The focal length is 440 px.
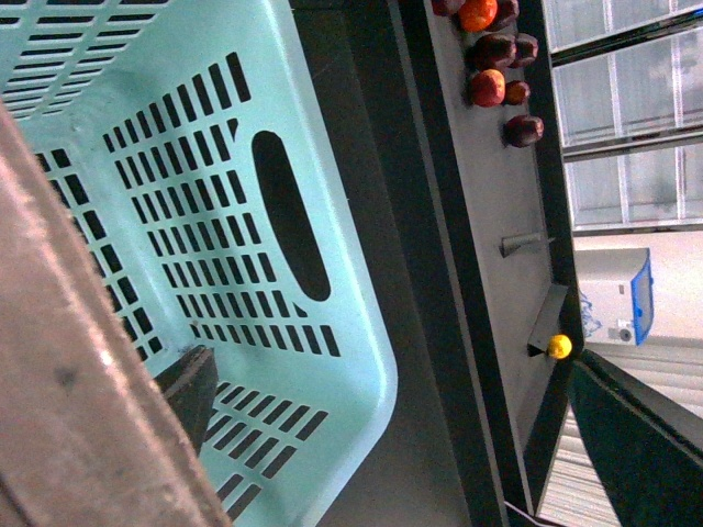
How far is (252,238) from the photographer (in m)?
0.286

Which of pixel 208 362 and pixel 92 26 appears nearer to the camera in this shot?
pixel 208 362

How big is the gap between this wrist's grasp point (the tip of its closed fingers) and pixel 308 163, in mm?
167

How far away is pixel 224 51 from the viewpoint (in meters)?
0.234

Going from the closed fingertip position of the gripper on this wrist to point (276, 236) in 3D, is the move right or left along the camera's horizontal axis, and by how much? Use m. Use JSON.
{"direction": "left", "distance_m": 0.056}

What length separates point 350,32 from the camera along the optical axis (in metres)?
0.576

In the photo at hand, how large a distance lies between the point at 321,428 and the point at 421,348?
0.454m

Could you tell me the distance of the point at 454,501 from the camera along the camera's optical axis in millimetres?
796

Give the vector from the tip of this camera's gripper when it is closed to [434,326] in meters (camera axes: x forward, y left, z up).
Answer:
(0.596, -0.123, -0.071)

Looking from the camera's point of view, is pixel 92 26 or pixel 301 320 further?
pixel 301 320

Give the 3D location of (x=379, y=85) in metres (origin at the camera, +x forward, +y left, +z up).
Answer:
(0.586, -0.038, 0.246)

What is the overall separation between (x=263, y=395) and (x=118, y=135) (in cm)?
21.1

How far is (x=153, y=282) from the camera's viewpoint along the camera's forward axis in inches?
13.88

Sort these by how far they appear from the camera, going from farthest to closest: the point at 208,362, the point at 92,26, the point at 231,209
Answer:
the point at 231,209, the point at 92,26, the point at 208,362

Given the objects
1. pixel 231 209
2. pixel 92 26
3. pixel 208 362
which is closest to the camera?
pixel 208 362

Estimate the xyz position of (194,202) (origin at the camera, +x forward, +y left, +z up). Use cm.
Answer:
(29.7, 10.6, 4.5)

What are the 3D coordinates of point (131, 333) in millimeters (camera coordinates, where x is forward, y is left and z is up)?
(340, 172, -50)

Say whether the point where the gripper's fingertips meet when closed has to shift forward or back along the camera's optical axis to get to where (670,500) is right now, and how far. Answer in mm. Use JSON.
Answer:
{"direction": "back", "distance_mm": 31}

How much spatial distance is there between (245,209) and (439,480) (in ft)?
2.181

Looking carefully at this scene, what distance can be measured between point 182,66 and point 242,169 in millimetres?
66

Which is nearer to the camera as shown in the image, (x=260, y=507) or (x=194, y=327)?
(x=260, y=507)

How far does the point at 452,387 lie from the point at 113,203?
0.587 metres

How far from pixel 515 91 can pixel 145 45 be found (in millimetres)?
1039

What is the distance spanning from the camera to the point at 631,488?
0.261ft

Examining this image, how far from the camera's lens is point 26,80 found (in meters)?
0.227

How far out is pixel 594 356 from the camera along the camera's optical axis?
3.75 inches

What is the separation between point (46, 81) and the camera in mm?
237
